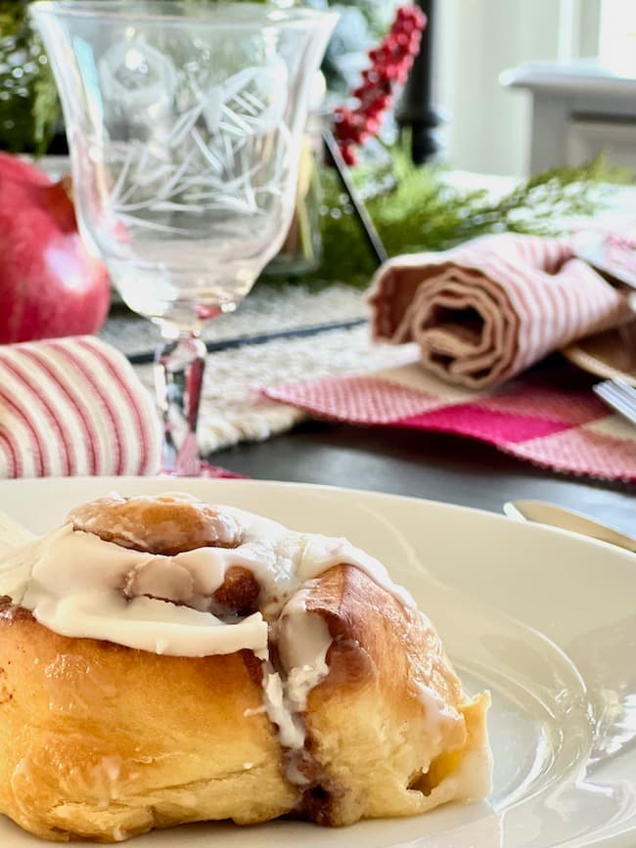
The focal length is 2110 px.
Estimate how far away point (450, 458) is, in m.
0.851
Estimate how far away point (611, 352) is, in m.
0.975
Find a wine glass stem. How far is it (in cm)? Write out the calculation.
Position in the image: (180, 400)
Edges: (180, 475), (181, 333)
Apparent size = √((181 − 180)² + (475 − 333)²) = 142 px
True size ≈ 5.5 cm
Depth = focal length × true size ÷ apparent size = 2110 × 5.5 ÷ 142 = 81.7 cm
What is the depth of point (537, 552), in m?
0.676
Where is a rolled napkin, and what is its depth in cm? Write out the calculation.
Position in the image: (492, 305)
Edges: (373, 313), (623, 297)
Apparent size = √((623 − 373)² + (313 − 297)²) = 251 px
True size ≈ 11.4 cm
Depth = focal length × true size ÷ apparent size = 2110 × 11.4 ÷ 251 = 95.8 cm
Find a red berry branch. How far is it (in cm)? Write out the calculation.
Position in the image: (379, 82)
Edges: (343, 158), (418, 8)
Apparent size = √((418 − 343)² + (158 − 8)²) = 168 px
True size ≈ 9.1 cm
Depth = focal length × true size ÷ apparent size = 2110 × 9.1 ÷ 168 = 114.3 cm
